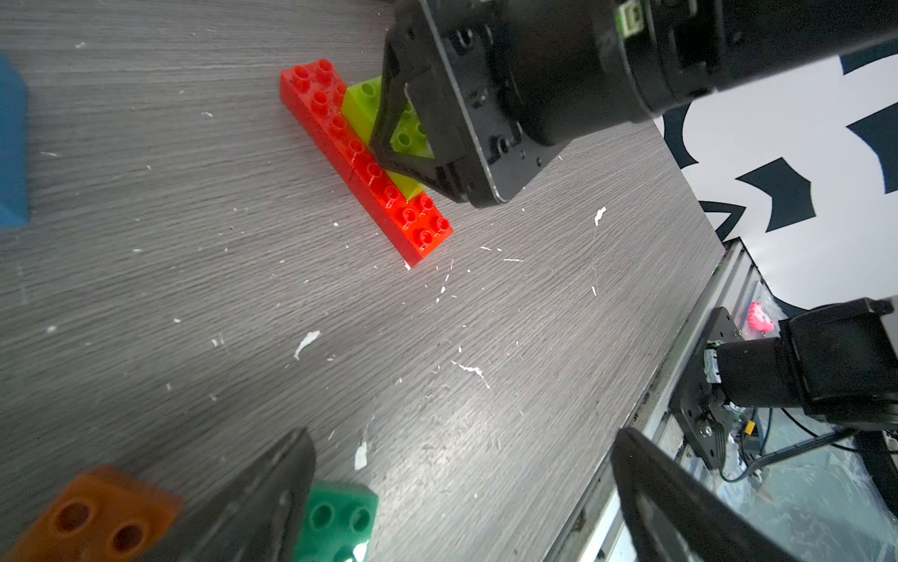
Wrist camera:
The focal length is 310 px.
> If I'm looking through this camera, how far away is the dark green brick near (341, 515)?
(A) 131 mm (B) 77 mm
(A)
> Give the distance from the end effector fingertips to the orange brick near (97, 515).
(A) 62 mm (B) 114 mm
(B)
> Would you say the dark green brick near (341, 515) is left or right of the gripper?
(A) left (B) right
(A)
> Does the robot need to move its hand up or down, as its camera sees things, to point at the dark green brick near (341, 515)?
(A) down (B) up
(A)
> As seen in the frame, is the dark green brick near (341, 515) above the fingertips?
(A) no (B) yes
(A)
